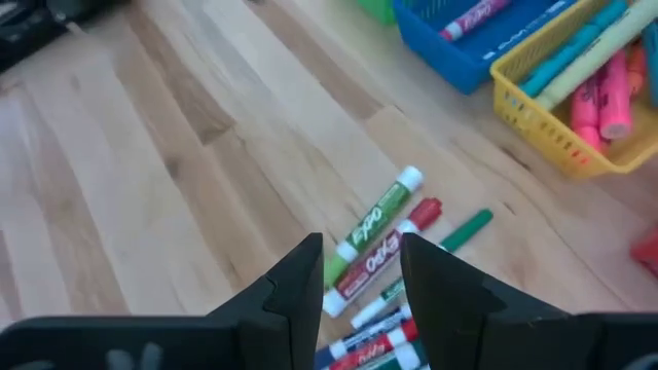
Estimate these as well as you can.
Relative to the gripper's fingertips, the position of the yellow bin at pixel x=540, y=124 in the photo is higher.
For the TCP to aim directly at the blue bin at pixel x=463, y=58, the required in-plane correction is 93 millimetres to the right and 59 millimetres up.
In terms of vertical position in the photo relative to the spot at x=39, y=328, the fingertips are further up.
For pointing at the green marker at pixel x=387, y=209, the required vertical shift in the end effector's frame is down.
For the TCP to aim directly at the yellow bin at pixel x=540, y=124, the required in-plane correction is 143 millimetres to the right and 13 millimetres up.
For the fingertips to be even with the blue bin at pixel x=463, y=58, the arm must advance 184 millimetres.
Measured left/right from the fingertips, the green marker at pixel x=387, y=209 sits 34 millimetres to the right.
